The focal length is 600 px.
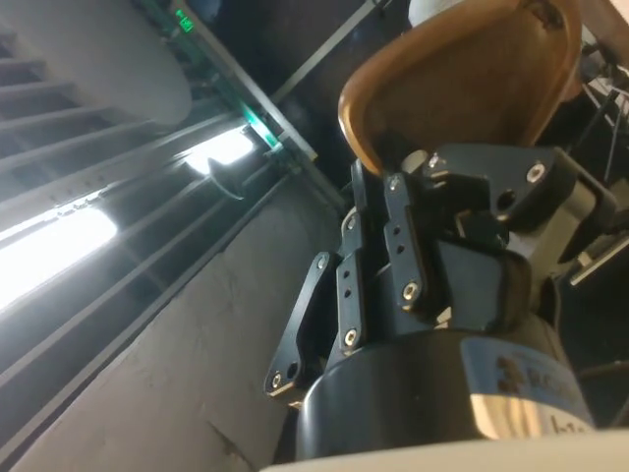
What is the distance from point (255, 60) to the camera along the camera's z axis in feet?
15.536

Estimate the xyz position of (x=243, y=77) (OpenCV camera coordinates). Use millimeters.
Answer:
(-551, -1275, 4514)

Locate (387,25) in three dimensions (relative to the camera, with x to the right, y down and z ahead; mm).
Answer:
(526, -1633, 4434)

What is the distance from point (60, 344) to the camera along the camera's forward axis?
2.117 meters

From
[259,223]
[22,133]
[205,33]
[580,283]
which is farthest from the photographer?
[205,33]

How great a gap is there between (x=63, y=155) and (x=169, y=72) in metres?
1.607

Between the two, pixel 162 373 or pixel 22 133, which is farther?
pixel 22 133

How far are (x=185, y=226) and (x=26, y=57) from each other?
3.976 ft

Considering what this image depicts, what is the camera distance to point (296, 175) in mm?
4749

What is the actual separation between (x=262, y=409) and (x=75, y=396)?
2.999 feet

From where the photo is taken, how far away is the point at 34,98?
10.075 ft

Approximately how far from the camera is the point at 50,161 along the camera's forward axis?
276.5 cm

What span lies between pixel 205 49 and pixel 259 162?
970 millimetres

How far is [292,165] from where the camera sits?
15.424 ft

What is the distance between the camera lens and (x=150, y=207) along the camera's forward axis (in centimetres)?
307.4

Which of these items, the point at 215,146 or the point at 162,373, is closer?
the point at 162,373

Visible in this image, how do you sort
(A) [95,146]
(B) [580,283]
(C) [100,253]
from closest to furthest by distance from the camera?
(B) [580,283]
(C) [100,253]
(A) [95,146]

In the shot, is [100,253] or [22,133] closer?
[100,253]

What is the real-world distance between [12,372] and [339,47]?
3.502m

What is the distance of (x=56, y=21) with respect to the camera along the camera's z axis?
3.458 meters

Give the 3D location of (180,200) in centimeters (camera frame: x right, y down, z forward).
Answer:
(-74.2, -25.3, 325.8)

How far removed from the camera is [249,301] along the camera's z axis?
3138 mm

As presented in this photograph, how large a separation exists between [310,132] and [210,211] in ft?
5.846
